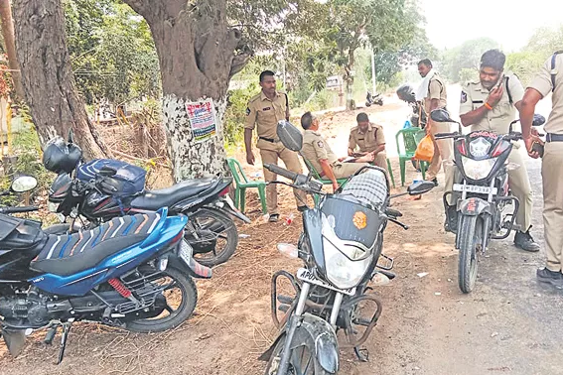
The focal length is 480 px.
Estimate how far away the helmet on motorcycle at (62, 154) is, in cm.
390.4
